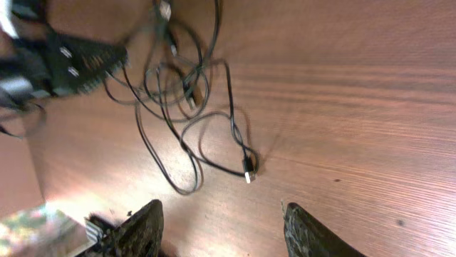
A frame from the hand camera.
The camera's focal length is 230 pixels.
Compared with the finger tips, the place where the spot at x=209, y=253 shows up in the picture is lower.
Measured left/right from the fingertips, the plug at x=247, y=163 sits 2.6 centimeters to the right.
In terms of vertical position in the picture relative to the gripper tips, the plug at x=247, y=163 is further up.
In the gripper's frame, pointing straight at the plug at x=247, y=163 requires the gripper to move down.
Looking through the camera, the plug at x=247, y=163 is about 29.6 centimeters away.
